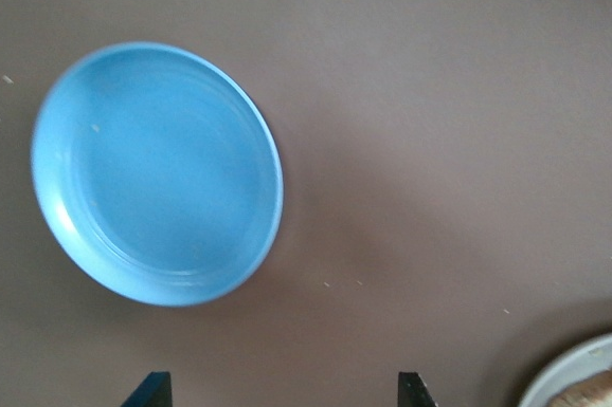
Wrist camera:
**In camera terms, does the TCP go up or down to point at the blue plate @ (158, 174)?**
up

**Advance the TCP 36 cm along its approach direction: would it remain short of the blue plate? Yes or no?**
No

**how far left-right is the blue plate relative to the hand
(in cm) Roughly is fine. Positive means left.**
+11

